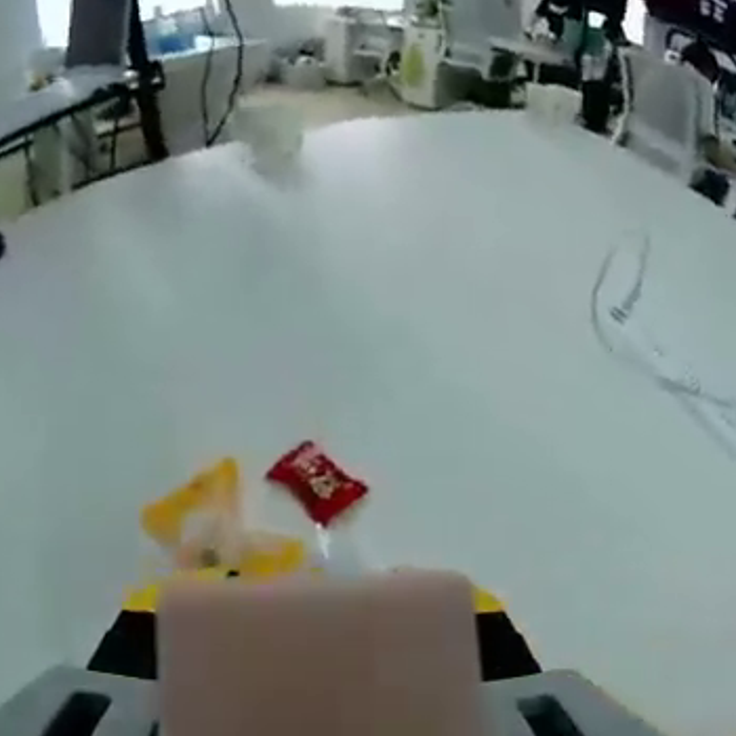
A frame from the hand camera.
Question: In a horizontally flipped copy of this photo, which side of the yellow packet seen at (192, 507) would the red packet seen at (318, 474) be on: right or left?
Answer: left

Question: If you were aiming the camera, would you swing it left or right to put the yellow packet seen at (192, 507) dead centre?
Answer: left

